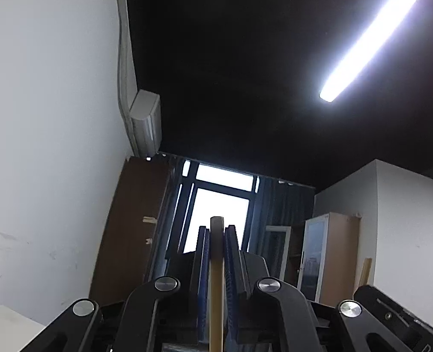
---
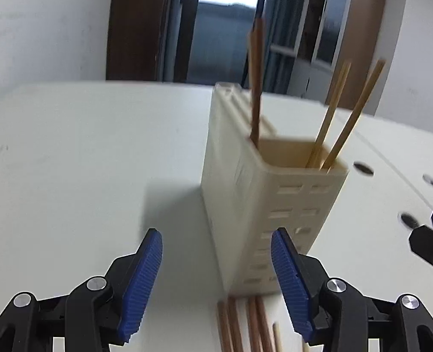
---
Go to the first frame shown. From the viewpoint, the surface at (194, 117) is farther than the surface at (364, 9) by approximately 1.41 meters.
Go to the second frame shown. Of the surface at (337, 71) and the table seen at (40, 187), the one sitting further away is the surface at (337, 71).
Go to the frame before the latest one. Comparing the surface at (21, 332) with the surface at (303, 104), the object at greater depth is the surface at (303, 104).
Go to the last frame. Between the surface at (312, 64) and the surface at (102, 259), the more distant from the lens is the surface at (312, 64).
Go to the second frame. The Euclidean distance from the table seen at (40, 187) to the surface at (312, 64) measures 2.60 meters.
